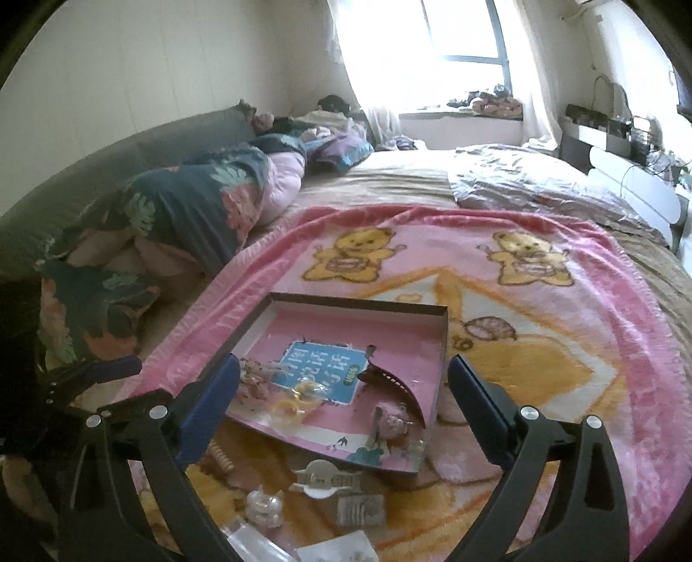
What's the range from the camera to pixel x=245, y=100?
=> 72.1 inches
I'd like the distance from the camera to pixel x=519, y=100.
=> 66.8 inches
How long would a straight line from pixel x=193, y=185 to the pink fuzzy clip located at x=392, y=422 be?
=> 23.6 inches
